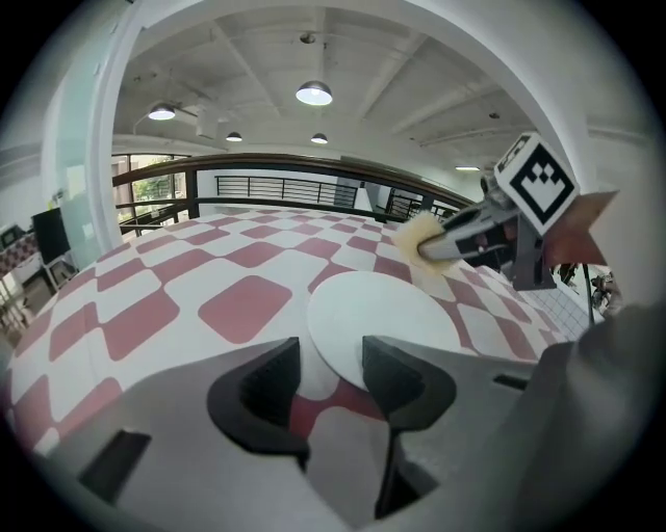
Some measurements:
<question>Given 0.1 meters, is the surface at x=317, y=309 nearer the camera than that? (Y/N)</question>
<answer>N.</answer>
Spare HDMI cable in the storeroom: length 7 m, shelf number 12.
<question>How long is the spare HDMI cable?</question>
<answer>The spare HDMI cable is 7 m long.</answer>
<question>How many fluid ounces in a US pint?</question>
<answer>16 US fluid ounces</answer>
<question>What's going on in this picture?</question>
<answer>A fisheye wrist view shows gripper jaws at a white plate on a checkered cloth, while another gripper holds a pale yellow sponge-like piece nearby.</answer>
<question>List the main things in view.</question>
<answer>A white plate, a red and white checkered cloth, a gripper holding a yellow sponge-like piece, a black and white marker, railings and ceiling lamps.</answer>
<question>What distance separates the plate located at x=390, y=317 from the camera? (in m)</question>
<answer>0.152 meters.</answer>
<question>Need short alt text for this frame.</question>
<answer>Robot grippers over a checkered tablecloth</answer>
